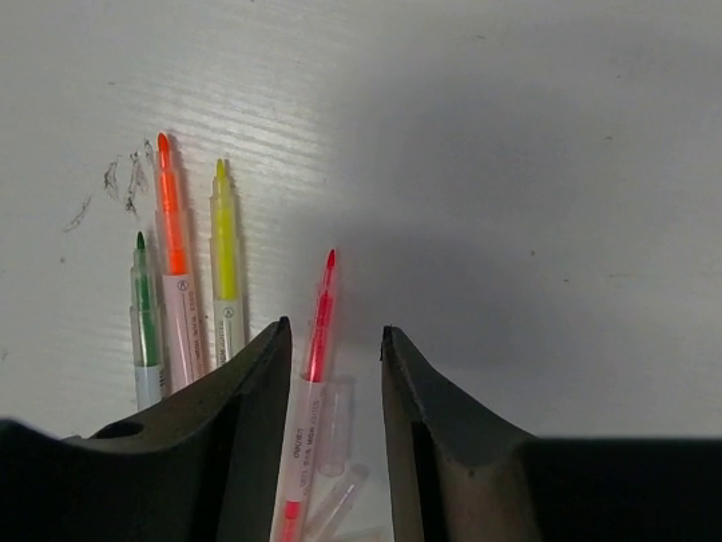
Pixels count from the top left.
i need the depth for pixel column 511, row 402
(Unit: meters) 0.192 m
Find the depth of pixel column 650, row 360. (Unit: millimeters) 189 mm
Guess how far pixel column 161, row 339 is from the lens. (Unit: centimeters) 18.4 cm
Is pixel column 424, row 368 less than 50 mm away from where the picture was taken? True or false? False
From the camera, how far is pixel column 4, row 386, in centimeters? 18.9 cm
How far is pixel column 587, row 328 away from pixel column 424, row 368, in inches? 4.0 in
